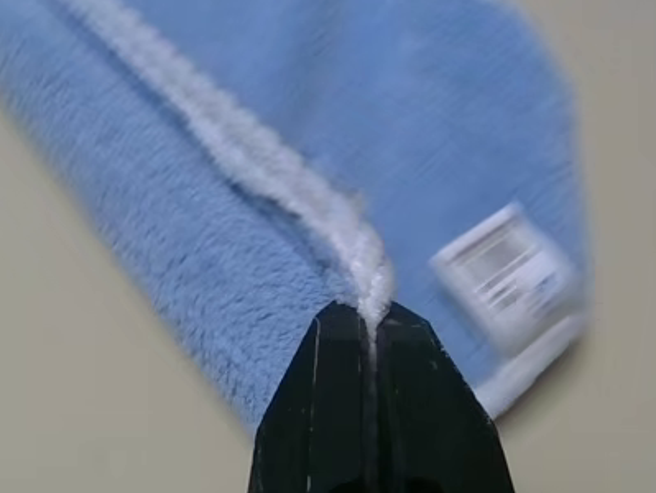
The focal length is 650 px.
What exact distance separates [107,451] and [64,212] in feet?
0.217

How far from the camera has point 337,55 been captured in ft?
0.650

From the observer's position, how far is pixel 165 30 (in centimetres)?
18.9

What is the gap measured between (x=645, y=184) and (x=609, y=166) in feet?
0.044

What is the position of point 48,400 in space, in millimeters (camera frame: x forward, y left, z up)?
(152, 67, -37)

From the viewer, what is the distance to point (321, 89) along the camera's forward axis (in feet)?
0.622

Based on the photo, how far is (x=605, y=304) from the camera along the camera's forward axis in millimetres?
196

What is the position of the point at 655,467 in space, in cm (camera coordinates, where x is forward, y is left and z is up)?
(16.9, -8.5, -5.8)

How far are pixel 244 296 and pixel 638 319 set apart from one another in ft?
0.399

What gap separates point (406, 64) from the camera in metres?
0.203

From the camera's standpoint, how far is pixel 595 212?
216 mm

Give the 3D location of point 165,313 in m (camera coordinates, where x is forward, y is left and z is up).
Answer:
(0.155, 0.039, -0.016)

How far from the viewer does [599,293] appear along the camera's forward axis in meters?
0.198

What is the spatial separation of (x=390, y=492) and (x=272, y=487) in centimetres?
1.5

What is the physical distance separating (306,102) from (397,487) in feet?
0.419

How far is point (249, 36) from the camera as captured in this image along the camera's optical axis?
193 mm

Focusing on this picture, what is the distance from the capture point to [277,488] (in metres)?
0.079

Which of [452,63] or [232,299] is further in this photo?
[452,63]

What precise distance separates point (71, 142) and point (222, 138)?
41 millimetres
